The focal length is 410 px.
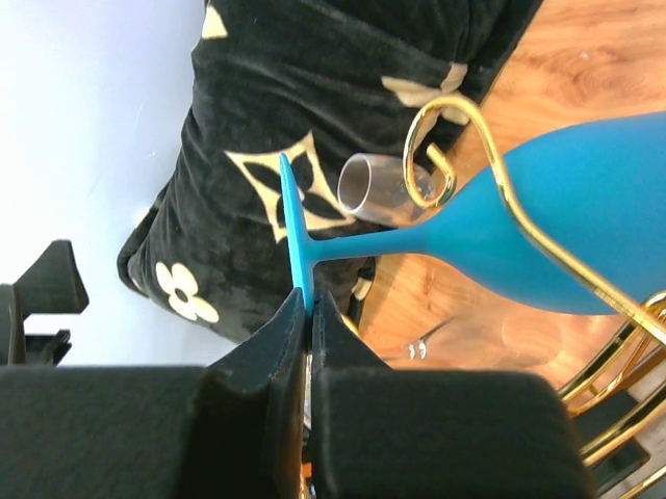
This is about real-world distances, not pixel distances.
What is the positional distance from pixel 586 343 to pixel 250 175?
15.35 inches

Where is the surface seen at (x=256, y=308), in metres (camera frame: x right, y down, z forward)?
(-0.103, 0.087, 0.571)

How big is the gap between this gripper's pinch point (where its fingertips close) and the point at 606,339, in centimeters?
32.4

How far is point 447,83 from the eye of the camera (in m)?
0.472

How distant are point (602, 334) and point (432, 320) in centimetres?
20.5

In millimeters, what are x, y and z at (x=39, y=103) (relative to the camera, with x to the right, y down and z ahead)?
(-434, -214, 597)

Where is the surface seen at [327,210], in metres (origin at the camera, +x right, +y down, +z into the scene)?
(-0.003, -0.045, 0.501)

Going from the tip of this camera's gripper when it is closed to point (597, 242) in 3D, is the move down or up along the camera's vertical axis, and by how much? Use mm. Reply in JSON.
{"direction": "up", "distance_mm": 21}

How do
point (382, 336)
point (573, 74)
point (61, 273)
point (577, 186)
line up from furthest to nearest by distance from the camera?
point (382, 336) > point (573, 74) > point (61, 273) > point (577, 186)

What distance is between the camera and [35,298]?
37.8 centimetres

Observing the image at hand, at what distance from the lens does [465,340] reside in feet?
1.567

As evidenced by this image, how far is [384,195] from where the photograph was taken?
0.380 metres

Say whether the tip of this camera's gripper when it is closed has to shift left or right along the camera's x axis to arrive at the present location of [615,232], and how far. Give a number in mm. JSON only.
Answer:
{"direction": "right", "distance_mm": 99}

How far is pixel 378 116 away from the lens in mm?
460

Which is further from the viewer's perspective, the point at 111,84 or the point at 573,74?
the point at 111,84

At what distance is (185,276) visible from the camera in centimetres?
57.5

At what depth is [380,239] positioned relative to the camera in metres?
0.158

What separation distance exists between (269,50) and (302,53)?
0.123 feet

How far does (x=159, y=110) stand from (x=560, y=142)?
668mm

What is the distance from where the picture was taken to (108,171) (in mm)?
669

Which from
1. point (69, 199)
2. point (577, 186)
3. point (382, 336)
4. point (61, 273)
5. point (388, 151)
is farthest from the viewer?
point (69, 199)

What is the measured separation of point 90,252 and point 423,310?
1.864ft

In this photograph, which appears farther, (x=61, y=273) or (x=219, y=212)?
(x=219, y=212)

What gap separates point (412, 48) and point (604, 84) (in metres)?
0.188

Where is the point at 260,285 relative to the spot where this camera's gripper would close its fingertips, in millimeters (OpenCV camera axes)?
(-88, 33, 404)

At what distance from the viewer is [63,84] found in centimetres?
60.3

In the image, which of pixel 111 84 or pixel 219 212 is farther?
pixel 111 84
